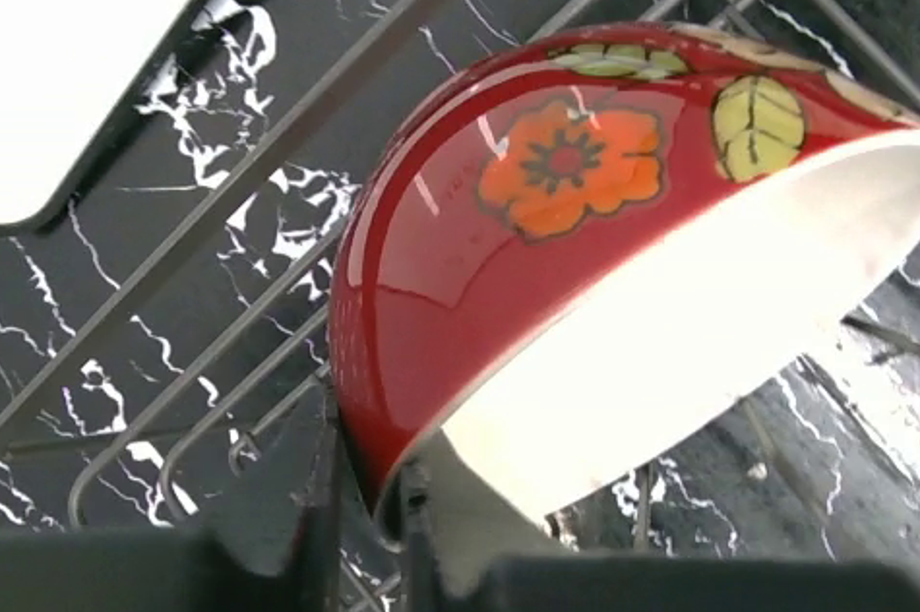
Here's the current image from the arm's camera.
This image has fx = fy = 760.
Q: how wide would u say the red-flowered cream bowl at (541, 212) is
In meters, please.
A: About 0.092 m.
